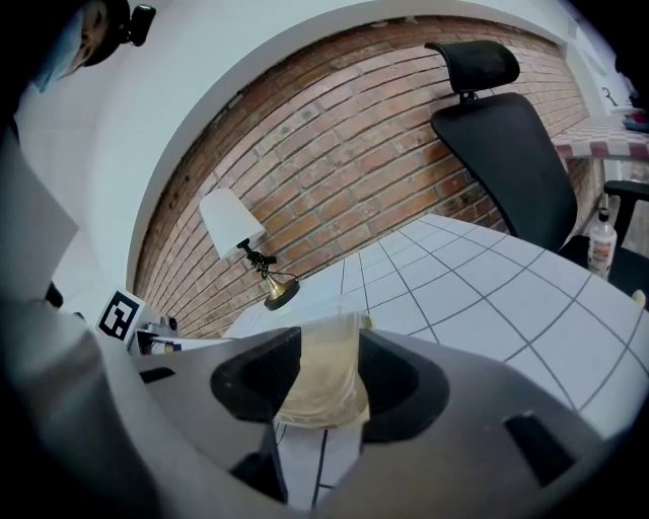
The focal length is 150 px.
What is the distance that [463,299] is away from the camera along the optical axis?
134 mm

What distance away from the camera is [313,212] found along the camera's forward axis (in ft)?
1.56

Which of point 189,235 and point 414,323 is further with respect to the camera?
point 189,235

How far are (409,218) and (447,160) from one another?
0.23 meters

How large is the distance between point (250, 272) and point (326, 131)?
0.58 metres

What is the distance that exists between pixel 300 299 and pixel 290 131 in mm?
509

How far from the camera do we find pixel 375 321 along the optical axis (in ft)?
0.63

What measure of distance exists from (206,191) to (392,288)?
2.352 ft

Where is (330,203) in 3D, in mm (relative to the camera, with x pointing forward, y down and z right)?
(461, -163, 5)

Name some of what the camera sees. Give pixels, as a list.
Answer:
- tray [318,380]

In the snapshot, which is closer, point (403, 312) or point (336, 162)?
point (403, 312)

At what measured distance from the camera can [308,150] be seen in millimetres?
412

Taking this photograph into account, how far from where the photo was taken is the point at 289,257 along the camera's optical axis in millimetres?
542

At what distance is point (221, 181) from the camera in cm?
47.3

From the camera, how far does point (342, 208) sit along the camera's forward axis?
46.1 centimetres

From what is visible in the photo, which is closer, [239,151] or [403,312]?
[403,312]

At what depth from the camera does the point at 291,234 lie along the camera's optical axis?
51.1cm

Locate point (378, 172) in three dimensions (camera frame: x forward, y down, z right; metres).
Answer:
(0.411, -0.247, 0.149)
